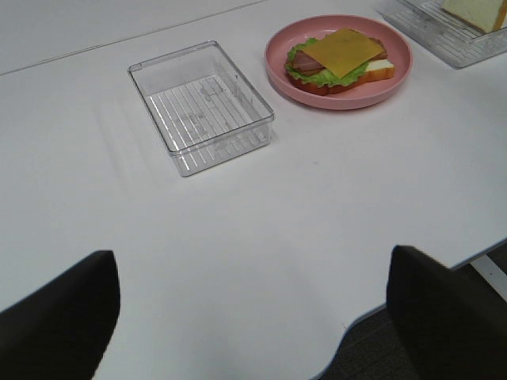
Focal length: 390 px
Please provide the camera-relative position of the lettuce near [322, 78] as an (x, y, z) triple in cm, using the convention x right, y up, z backward.
9.6, 12.8, -53.3
Output the position of the cheese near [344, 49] relative to the camera: x, y, z in cm, axes x right, y up, z backward.
13.1, 17.5, -55.8
Give three numbers, x, y, z, in cm: the position of the sandwich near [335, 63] relative to the camera, with axes x right, y up, z backward.
11.5, 15.0, -53.9
Measured from the camera, what are the coordinates of the bread slice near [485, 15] along x right, y up, z backward? Please use cm.
36.0, 24.4, -61.0
